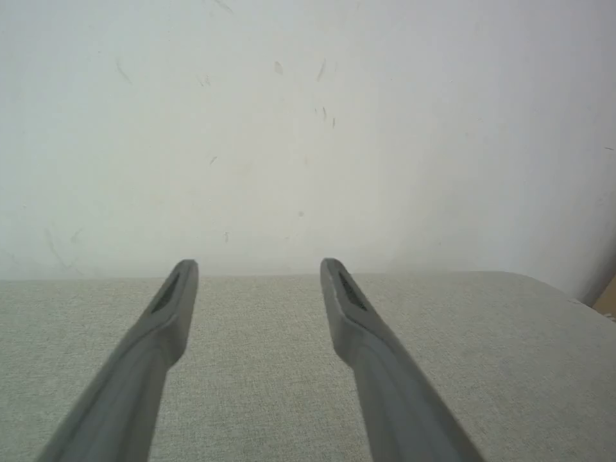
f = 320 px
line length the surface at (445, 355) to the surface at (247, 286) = 22.3cm
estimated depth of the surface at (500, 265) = 78.4cm
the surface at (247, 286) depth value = 38.8cm
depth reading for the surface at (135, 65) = 37.0cm
